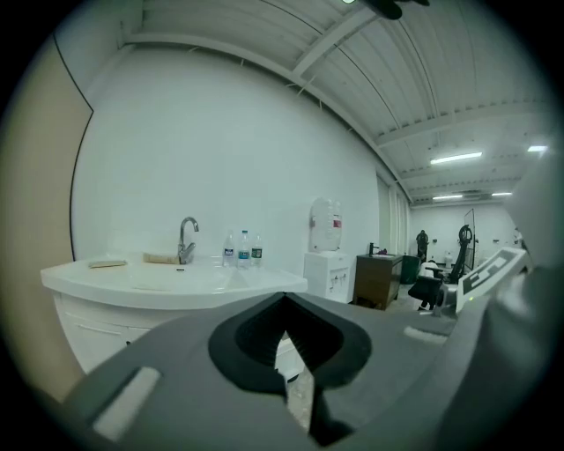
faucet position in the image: column 185, row 253
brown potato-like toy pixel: Not visible
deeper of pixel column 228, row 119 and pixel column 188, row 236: Pixel column 228, row 119
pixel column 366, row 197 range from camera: 1.871 metres
